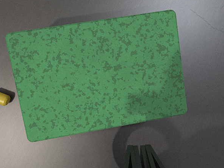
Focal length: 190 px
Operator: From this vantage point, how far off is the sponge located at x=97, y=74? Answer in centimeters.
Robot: Roughly 11.1 cm.
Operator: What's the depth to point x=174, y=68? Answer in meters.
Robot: Roughly 0.114 m.
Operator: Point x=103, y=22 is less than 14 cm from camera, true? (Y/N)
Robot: Y.
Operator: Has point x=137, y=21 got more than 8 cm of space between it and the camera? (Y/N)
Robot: Y.
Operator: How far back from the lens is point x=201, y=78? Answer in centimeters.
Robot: Roughly 15.7 cm.
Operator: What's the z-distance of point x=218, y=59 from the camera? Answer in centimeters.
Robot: Roughly 15.6 cm.
